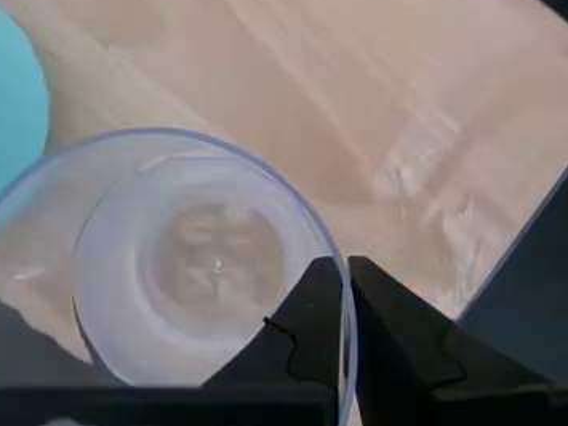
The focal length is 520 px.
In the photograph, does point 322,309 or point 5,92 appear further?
point 5,92

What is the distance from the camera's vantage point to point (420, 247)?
0.201 metres

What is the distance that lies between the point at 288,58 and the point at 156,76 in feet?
0.161

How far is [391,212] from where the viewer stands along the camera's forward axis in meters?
0.199

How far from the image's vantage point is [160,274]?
13.6cm

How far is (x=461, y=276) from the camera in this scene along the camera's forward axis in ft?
0.669

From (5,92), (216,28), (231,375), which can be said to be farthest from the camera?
(216,28)

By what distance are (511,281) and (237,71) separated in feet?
0.481

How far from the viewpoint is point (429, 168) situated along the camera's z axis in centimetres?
19.8

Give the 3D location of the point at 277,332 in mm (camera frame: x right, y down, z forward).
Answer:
(-1, 16, 73)

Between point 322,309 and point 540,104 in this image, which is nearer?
point 322,309

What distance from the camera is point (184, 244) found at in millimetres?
139

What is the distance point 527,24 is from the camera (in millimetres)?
191

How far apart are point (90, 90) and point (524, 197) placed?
0.168m

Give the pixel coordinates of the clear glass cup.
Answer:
(152, 276)

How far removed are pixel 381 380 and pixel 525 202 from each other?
151mm

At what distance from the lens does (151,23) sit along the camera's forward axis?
0.185 metres

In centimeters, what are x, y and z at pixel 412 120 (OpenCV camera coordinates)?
(4.8, -3.5, 19.5)
